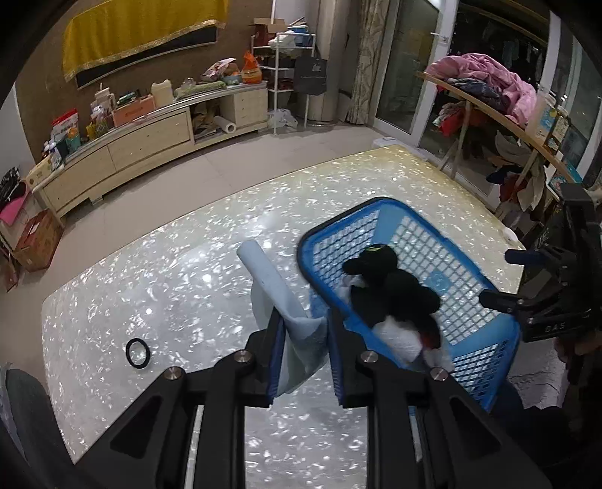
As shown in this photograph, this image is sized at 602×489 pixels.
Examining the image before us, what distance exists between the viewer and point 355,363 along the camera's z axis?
0.240 ft

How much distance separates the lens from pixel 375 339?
0.176 m

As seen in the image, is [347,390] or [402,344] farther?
[402,344]

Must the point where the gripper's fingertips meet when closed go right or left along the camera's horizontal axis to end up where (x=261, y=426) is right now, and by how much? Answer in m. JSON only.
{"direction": "left", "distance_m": 0.054}

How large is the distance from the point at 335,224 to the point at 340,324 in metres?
0.165

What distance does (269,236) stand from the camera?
0.411 m

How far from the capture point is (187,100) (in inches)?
41.51

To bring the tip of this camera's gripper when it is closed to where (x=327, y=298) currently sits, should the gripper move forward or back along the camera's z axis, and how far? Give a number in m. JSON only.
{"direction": "forward", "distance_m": 0.065}

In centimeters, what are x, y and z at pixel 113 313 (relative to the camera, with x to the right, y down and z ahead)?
(-32.5, 10.4, 28.0)

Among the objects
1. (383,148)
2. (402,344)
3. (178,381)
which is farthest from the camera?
(383,148)

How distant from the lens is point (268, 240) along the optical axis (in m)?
0.404

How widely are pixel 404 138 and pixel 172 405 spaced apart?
227.0cm

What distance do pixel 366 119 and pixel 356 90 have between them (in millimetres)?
340

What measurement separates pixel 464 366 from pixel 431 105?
198.6 centimetres

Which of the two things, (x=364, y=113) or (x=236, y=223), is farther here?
(x=364, y=113)

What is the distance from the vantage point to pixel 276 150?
1470 mm

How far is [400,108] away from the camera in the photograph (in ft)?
5.927

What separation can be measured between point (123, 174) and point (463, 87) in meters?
1.779

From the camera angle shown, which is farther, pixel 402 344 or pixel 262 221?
pixel 262 221

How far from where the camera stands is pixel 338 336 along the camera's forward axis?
0.091 m

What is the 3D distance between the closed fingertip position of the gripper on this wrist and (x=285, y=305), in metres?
0.023

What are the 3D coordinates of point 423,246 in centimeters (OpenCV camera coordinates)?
(15.9, -0.7, 27.9)

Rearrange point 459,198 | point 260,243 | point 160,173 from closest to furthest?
point 260,243
point 459,198
point 160,173

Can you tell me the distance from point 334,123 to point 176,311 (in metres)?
2.066

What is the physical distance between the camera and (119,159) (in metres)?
0.991

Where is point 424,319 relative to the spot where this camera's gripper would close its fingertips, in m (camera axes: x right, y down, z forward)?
(0.144, 0.047, 0.112)

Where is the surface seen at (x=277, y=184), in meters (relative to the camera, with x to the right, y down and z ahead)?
(-0.062, -0.152, 0.505)
